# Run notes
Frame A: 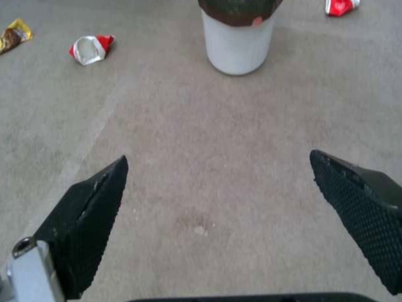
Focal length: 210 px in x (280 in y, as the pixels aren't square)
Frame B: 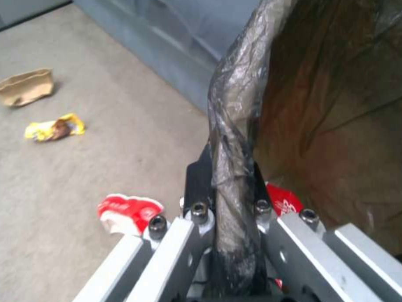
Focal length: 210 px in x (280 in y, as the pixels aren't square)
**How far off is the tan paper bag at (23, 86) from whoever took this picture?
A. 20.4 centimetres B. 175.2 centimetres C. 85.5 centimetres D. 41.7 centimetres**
C.

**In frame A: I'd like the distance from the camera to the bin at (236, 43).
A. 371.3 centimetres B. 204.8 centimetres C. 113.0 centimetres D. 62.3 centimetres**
D.

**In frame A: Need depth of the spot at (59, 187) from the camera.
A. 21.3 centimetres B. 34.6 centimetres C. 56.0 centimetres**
C.

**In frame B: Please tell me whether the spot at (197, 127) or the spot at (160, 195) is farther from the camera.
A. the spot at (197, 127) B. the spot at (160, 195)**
A.

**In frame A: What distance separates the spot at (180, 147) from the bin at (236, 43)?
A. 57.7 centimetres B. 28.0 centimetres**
B.

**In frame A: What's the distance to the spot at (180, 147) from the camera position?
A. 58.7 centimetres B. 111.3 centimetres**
A.

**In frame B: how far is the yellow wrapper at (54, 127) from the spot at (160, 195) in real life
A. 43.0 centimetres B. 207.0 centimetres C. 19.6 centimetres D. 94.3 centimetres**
A.

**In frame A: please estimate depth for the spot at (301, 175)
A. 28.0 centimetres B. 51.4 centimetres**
B.

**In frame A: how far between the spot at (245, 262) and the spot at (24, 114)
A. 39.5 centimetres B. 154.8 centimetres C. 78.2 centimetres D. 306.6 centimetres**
C.

